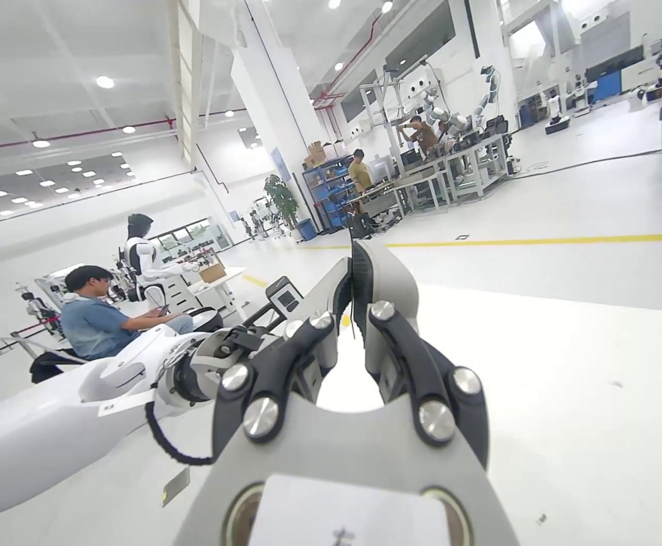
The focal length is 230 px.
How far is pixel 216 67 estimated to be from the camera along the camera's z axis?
17.336 feet

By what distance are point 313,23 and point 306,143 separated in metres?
2.576

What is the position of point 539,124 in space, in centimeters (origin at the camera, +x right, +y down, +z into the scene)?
(440.9, -306.2, 538.5)

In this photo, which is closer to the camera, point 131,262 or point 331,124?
point 131,262

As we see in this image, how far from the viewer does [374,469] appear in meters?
0.049

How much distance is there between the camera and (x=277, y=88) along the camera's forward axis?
190.37 inches

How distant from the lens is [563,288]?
1418 mm

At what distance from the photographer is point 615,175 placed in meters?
2.589

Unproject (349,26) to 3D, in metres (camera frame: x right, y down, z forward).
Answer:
(-0.024, -5.403, 5.431)

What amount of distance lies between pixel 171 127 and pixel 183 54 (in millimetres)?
2414

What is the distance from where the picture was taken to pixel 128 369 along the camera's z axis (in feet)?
0.830

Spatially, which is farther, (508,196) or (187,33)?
(187,33)

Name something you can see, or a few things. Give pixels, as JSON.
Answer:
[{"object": "thin black zip tie", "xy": [352, 329]}]

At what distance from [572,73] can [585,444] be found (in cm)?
732.3

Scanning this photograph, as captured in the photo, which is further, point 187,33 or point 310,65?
point 310,65

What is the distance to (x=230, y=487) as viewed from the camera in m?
0.048

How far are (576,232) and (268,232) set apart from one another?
6.593 metres

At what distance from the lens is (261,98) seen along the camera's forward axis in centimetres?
467.0
